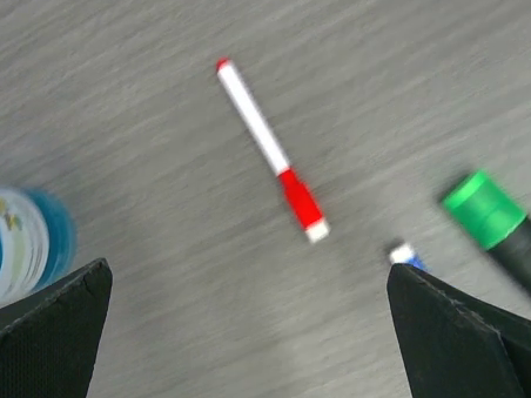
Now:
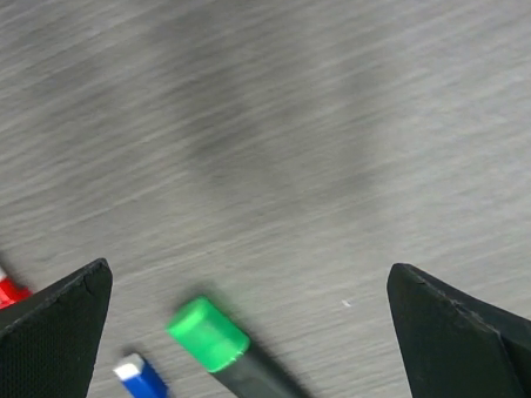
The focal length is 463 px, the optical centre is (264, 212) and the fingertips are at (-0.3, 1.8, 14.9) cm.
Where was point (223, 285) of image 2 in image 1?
[491, 166]
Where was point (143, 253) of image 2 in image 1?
[414, 139]
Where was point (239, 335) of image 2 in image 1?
[515, 207]
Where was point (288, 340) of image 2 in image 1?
out of view
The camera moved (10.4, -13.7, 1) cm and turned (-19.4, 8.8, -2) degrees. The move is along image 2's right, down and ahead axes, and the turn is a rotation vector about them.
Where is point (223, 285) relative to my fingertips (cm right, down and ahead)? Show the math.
Same point in image 1: (491, 166)
Lens distortion: small
Corrected for the turn = (491, 166) rotated by (19.4, -8.8, 2) degrees = (428, 11)
Parallax in y = 11 − 285 = -274 px
Pixels from centre = 11 − 212 = -201 px
Depth = (focal length × move down − pixels from centre × move ahead) ÷ parallax = (463 × (-13.7) − (-201) × 1) ÷ (-274) = (-6343.1 − (-201)) ÷ (-274) = -6142.1 ÷ (-274) = 22.4 cm
Right of the camera = (x − centre x) × depth ÷ focal length = (223 − 264) × 22.4 ÷ 463 = -2.0 cm
Down from the camera = (y − centre y) × depth ÷ focal length = (285 − 212) × 22.4 ÷ 463 = 3.5 cm
Offset = (right, down, depth) − fingertips = (-2.0, 3.5, 22.4) − (-0.3, 1.8, 14.9) = (-1.7, 1.7, 7.5) cm
Would the fingertips close on that exact spot? no
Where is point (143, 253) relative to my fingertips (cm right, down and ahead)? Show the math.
Same point in image 1: (414, 139)
Lens distortion: small
Corrected for the turn = (414, 139) rotated by (19.4, -8.8, 2) degrees = (356, -27)
Parallax in y = -27 − 253 = -280 px
Pixels from centre = -27 − 212 = -239 px
Depth = (focal length × move down − pixels from centre × move ahead) ÷ parallax = (463 × (-13.7) − (-239) × 1) ÷ (-280) = (-6343.1 − (-239)) ÷ (-280) = -6104.1 ÷ (-280) = 21.8 cm
Right of the camera = (x − centre x) × depth ÷ focal length = (143 − 264) × 21.8 ÷ 463 = -5.7 cm
Down from the camera = (y − centre y) × depth ÷ focal length = (253 − 212) × 21.8 ÷ 463 = 1.9 cm
Offset = (right, down, depth) − fingertips = (-5.7, 1.9, 21.8) − (-0.3, 1.8, 14.9) = (-5.4, 0.1, 6.9) cm
Would the fingertips close on that exact spot? no
